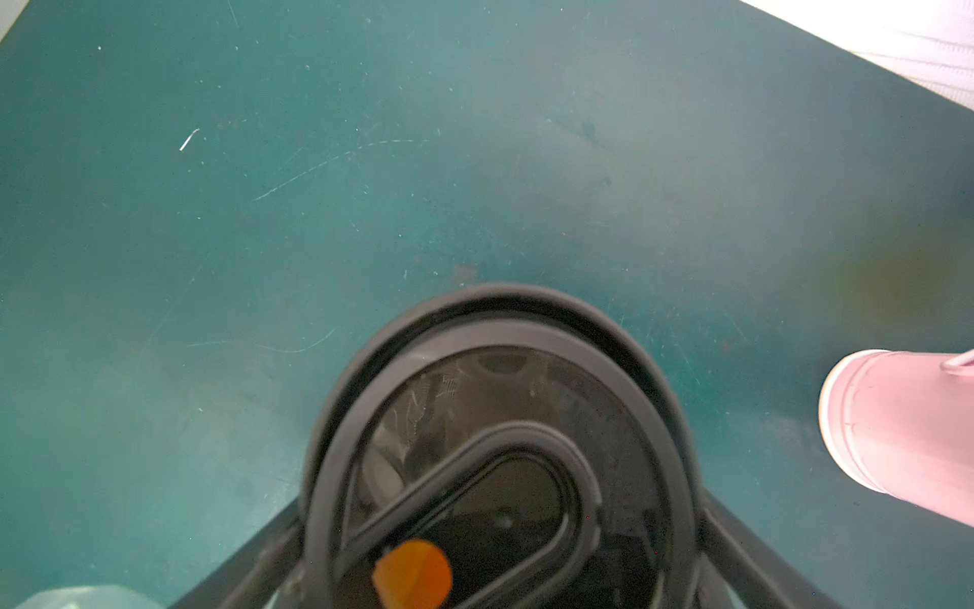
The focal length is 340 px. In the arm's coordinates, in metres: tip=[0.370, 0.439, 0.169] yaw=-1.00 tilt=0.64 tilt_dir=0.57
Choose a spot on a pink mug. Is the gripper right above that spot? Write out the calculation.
Pink mug: pixel (898, 398)
Going straight down, the gripper lands at: (495, 415)
Gap right in the picture ≈ 0.240 m
Gap up in the picture ≈ 0.016 m
Picture right, in the arm's axes = (cos(yaw), sin(yaw)) = (cos(-1.00), sin(-1.00)) = (0.540, -0.841)
Picture up, in the arm's axes = (-sin(yaw), cos(yaw)) = (0.841, 0.540)
Move = gap right · picture right + gap up · picture up = 0.240 · (0.540, -0.841) + 0.016 · (0.841, 0.540) = (0.143, -0.193) m
Goal = tip + move = (0.370, 0.439) + (0.143, -0.193) = (0.513, 0.246) m
Distance to move = √(0.143² + (-0.193)²) = 0.240 m
Lined up (within 0.02 m)? 0.240 ≥ 0.02, so no
